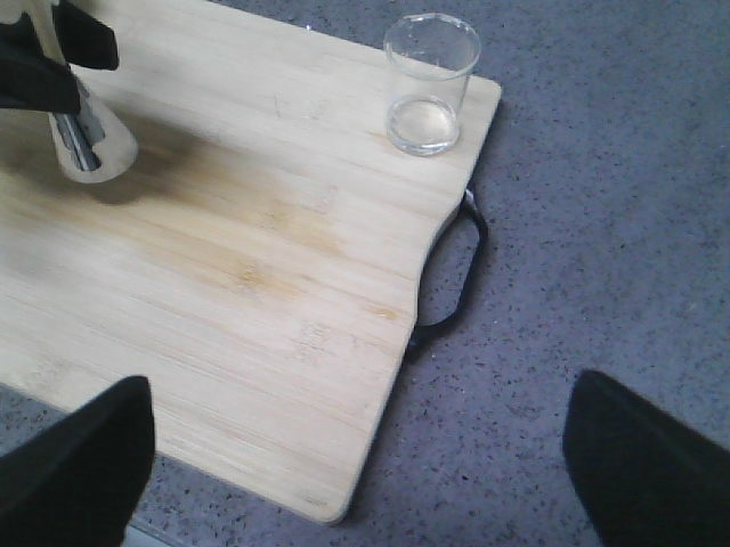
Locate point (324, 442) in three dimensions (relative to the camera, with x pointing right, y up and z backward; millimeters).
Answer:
(-19, -77, -238)

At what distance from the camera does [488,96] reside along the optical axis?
0.351 m

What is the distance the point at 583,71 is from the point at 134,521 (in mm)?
379

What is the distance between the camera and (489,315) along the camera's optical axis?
293mm

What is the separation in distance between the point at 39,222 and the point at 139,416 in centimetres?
23.1

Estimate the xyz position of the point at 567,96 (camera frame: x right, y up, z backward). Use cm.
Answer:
(13.3, 11.2, -37.9)

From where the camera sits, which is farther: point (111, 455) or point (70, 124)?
point (70, 124)

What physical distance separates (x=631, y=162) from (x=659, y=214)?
40 millimetres

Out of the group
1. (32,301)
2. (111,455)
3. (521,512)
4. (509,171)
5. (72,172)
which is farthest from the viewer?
(509,171)

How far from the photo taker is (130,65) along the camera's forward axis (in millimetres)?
355

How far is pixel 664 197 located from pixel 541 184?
0.073m

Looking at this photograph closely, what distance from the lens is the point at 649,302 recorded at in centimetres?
30.0

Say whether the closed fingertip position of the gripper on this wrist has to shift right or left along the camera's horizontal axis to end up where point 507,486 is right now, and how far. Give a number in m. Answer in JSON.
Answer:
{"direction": "right", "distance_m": 0.060}

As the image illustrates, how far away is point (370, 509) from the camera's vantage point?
0.242m

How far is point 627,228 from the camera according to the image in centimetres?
32.4

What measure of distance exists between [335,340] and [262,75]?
187 mm

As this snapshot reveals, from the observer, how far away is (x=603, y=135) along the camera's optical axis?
361 mm

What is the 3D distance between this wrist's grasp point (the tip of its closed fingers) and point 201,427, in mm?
147

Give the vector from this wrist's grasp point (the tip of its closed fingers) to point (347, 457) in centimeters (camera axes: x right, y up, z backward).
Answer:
(-1.0, -5.0, -11.8)

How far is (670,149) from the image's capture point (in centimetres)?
35.7

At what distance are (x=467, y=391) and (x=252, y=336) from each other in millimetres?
106

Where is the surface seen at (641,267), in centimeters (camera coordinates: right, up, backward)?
(15.0, -0.3, -31.1)

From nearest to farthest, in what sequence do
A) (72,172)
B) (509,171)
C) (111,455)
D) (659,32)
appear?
1. (111,455)
2. (72,172)
3. (509,171)
4. (659,32)

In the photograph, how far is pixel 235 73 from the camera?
35.5 centimetres

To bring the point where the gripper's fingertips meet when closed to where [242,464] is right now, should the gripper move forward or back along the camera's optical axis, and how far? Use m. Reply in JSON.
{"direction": "forward", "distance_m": 0.114}

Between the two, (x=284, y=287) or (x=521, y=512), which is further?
(x=284, y=287)

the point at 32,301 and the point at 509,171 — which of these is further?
the point at 509,171
